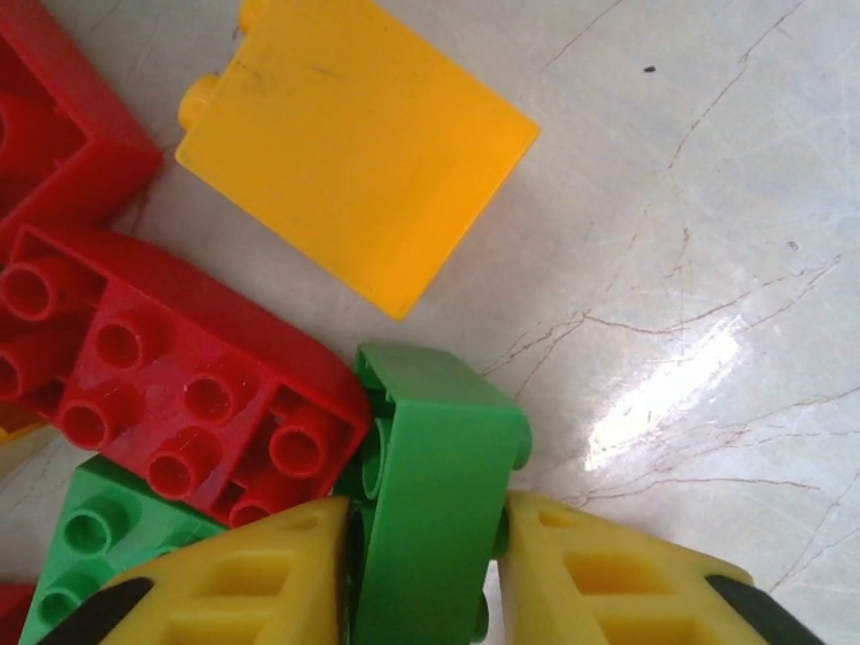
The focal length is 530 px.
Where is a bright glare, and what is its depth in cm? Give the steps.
Pixel: (665, 391)
Endpoints: (587, 451), (734, 340)
Apparent span = sqrt((734 - 587)^2 + (451 - 340)^2) = 184 px
Real span ≈ 3.5 cm
Depth = focal length * real span / apparent span = 530 * 3.5 / 184 = 10.1 cm
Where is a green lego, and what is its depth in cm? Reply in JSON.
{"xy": [437, 444], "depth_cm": 7.2}
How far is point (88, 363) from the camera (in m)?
0.086
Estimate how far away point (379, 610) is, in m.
0.075
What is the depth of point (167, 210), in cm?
10.3
